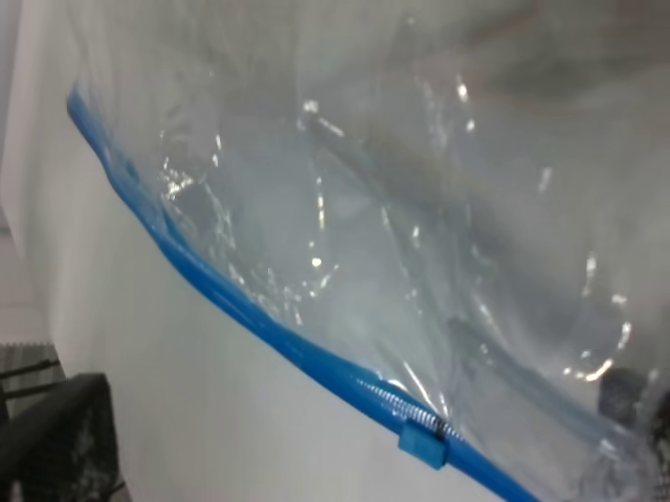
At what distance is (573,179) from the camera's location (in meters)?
0.15

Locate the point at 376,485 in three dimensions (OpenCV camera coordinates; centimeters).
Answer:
(1.4, 7.3, 20.2)

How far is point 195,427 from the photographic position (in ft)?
1.02

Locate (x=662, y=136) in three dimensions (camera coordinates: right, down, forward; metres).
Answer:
(0.068, -0.024, 0.131)

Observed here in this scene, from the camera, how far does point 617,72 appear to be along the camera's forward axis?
0.14 meters

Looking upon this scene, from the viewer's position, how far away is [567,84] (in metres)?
0.15

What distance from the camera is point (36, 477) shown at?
0.09m

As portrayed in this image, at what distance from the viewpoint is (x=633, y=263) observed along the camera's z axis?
13.5 centimetres

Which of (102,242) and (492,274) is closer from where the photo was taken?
(492,274)

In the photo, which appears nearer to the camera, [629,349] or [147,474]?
[629,349]

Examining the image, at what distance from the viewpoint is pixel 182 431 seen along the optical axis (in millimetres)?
324

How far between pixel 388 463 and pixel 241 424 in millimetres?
97

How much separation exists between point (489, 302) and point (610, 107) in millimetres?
53

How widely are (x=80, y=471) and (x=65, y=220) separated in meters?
0.47

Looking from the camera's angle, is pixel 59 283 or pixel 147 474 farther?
pixel 59 283

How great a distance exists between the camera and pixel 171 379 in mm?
340

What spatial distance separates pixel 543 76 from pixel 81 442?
0.413ft
